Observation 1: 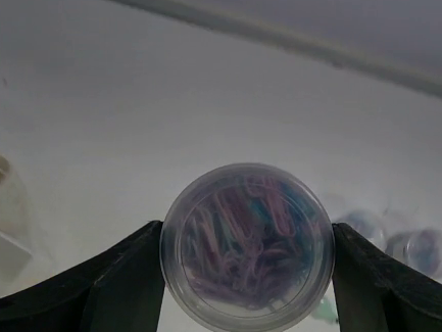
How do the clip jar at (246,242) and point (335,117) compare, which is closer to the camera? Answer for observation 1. The clip jar at (246,242)
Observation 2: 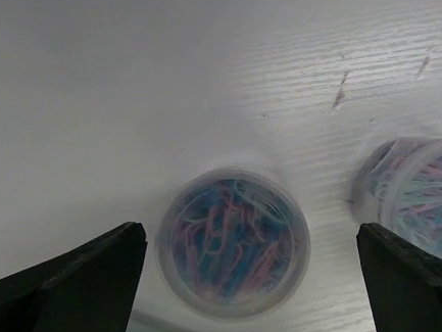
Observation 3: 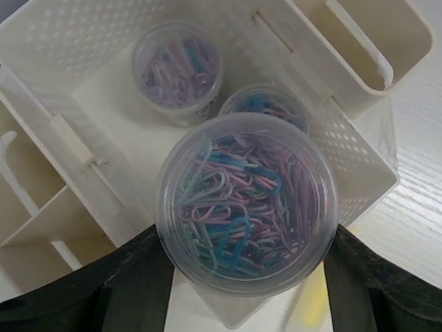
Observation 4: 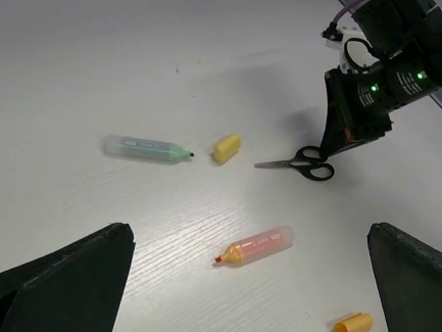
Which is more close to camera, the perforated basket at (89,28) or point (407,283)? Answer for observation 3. Point (407,283)
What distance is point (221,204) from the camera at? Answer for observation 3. 13.9 centimeters
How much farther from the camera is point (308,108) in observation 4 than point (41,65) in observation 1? 15.7 centimeters
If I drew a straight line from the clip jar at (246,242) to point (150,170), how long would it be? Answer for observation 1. 32.7 centimeters
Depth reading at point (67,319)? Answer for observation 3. 7.0 centimeters
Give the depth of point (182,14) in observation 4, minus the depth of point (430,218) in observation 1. 17.2 centimeters
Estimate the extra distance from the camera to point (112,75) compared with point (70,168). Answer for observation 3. 13.9 centimeters
